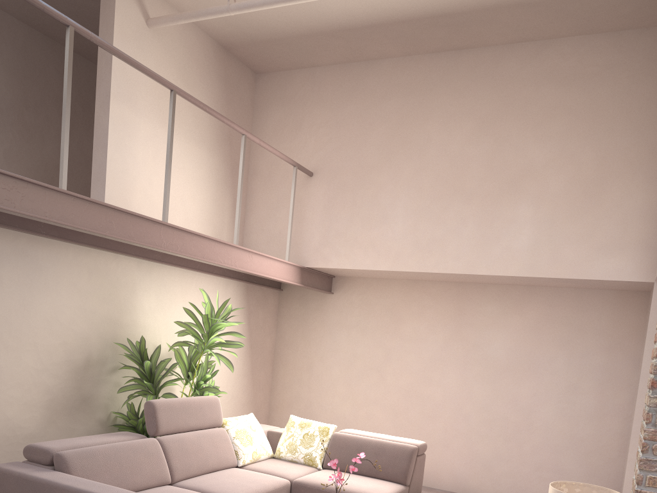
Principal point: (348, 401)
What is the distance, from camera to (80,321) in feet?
15.0

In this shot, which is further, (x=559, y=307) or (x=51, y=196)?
(x=559, y=307)

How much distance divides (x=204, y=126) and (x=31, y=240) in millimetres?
2358

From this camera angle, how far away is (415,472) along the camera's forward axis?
4.93m

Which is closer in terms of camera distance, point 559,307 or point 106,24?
point 106,24

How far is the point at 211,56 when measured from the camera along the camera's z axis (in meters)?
5.62

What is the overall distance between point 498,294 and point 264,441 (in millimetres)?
2846

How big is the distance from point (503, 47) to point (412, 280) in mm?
2280

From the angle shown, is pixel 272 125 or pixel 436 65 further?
pixel 272 125

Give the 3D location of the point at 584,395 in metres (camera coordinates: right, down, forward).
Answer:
(2.31, -0.06, 5.69)

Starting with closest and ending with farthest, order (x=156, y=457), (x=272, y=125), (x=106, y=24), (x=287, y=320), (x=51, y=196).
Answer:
(x=51, y=196), (x=156, y=457), (x=106, y=24), (x=272, y=125), (x=287, y=320)

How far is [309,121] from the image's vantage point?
19.8 feet

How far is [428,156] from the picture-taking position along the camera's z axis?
5530 millimetres

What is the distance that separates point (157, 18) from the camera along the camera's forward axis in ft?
15.8

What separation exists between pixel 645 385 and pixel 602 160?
1924 millimetres

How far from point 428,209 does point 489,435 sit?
7.77ft

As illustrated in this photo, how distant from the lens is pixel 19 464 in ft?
11.3

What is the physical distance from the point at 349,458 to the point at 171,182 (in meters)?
3.02

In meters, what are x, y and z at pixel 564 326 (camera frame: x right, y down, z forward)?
(2.14, -0.74, 5.73)

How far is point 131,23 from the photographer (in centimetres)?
474

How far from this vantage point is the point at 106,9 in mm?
4619

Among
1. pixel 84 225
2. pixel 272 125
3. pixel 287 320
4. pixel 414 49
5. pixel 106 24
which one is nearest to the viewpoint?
pixel 84 225

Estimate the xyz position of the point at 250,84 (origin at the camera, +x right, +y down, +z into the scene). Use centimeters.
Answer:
(-104, -339, 621)
